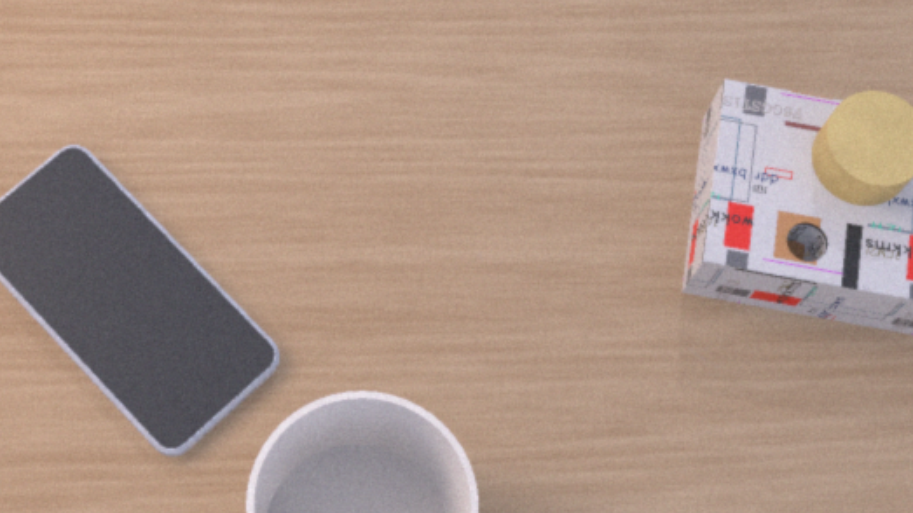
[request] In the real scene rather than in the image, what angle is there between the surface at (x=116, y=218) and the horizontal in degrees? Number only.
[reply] 0
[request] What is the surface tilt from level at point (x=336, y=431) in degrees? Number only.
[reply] 87
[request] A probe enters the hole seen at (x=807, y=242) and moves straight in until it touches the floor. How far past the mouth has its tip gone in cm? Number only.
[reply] 2.4
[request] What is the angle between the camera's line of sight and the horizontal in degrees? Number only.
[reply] 70
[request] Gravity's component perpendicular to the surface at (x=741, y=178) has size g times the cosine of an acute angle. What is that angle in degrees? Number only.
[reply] 0
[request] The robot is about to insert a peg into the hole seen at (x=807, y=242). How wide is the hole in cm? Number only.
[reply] 1.8
